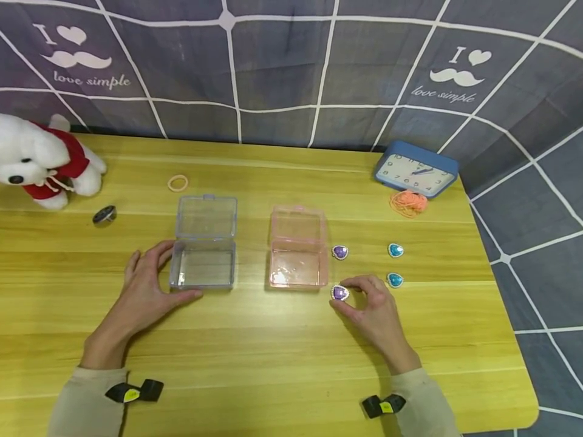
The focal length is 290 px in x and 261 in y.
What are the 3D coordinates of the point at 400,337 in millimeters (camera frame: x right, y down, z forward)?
(165, 201, 442)

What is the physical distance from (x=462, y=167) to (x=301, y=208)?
0.409 meters

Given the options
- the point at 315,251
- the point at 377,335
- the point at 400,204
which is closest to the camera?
the point at 377,335

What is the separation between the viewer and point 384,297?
46.0cm

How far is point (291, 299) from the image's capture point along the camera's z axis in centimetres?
50.5

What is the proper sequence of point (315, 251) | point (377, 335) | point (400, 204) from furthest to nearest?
point (400, 204), point (315, 251), point (377, 335)

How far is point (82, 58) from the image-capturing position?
0.439 m

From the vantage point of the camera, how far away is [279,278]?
1.688 feet

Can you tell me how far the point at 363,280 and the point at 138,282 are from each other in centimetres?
35.4

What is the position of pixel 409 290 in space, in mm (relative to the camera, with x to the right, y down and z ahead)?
(217, 146, 535)

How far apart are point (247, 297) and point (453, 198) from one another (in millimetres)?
514

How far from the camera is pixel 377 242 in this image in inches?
22.82

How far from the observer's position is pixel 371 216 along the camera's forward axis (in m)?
0.604

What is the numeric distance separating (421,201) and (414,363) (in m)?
0.344

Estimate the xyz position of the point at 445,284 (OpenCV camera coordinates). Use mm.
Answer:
(294, 141, 555)

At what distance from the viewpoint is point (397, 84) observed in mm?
540

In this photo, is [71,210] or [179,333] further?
[71,210]

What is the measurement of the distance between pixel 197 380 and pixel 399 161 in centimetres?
55.7

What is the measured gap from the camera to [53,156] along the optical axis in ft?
1.351

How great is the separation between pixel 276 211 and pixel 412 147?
30.1 cm

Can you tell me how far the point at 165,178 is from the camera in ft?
1.866

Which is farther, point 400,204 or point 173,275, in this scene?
point 400,204

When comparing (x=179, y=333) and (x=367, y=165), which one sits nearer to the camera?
(x=179, y=333)
